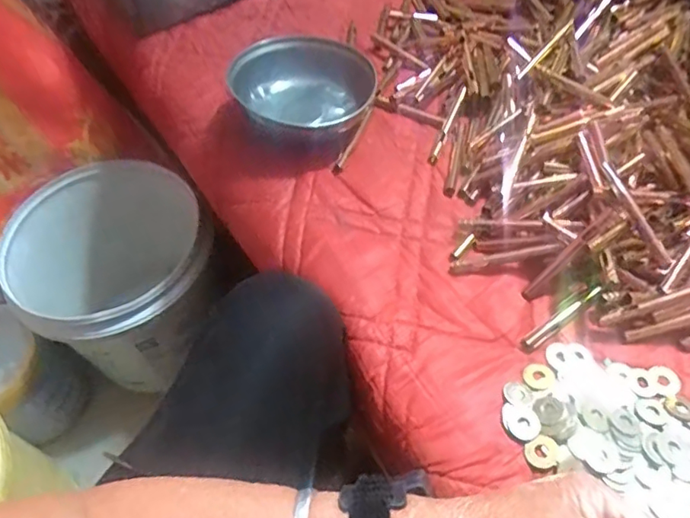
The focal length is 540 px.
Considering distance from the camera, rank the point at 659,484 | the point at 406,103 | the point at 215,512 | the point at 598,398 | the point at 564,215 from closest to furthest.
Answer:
the point at 215,512, the point at 659,484, the point at 598,398, the point at 564,215, the point at 406,103

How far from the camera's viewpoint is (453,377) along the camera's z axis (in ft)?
1.284

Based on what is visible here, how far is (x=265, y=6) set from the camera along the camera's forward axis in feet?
2.215

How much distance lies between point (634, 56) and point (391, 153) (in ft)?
0.847

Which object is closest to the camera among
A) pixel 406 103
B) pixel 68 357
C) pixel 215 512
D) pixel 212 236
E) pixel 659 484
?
pixel 215 512

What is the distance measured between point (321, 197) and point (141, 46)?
0.324m

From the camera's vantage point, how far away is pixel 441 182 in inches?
19.66

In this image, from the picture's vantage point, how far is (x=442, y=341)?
0.410 metres

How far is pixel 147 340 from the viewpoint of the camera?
73.2cm

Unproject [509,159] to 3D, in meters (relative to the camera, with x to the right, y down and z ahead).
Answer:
(0.145, -0.087, 0.476)

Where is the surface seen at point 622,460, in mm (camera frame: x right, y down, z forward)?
(180, 131, 351)

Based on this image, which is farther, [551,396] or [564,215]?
[564,215]

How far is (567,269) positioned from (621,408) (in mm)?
108

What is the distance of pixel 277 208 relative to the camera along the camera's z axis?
1.610 feet

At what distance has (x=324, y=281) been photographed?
0.447 m

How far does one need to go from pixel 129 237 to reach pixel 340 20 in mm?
551

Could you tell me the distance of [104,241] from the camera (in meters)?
0.964

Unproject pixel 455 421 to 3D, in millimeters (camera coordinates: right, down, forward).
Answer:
(77, 112, 374)

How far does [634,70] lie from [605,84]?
0.126 feet

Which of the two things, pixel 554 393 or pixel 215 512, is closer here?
pixel 215 512

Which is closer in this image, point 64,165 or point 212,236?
point 212,236

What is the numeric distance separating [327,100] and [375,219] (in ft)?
0.507

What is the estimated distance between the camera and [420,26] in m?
0.613
